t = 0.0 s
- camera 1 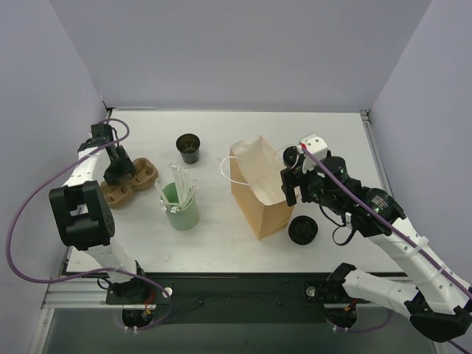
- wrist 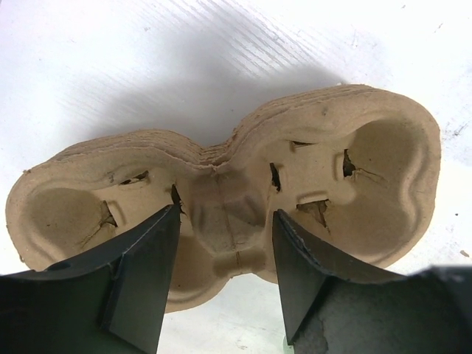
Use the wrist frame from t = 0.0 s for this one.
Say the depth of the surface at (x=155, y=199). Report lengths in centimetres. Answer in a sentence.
The distance between the lens and the surface at (x=155, y=199) is 18.0 centimeters.

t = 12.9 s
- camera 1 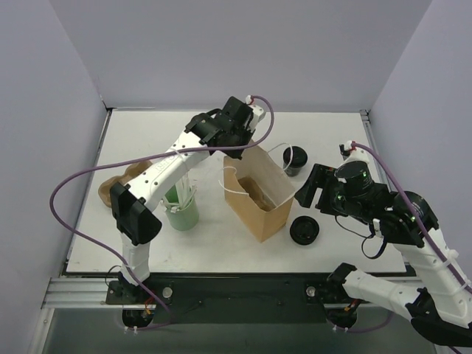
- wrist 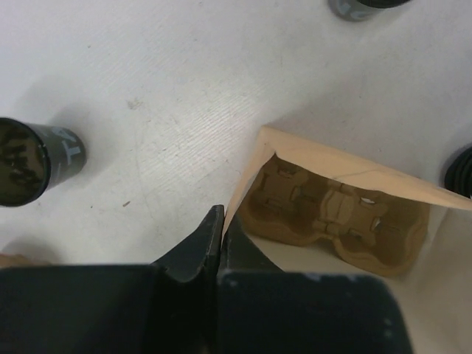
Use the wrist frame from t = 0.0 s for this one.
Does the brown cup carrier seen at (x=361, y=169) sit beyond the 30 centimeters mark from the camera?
no

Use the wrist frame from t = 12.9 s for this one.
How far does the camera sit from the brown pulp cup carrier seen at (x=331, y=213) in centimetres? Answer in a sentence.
The camera's distance to the brown pulp cup carrier seen at (x=331, y=213) comes out to 32.4 centimeters.

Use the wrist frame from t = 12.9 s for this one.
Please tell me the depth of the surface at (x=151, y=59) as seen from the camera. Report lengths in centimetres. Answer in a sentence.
The surface at (x=151, y=59) appears at a camera distance of 34.5 centimeters.

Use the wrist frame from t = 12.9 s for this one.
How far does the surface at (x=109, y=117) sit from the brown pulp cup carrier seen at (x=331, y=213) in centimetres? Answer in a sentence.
The direct distance between the brown pulp cup carrier seen at (x=331, y=213) and the surface at (x=109, y=117) works out to 29.3 centimeters.

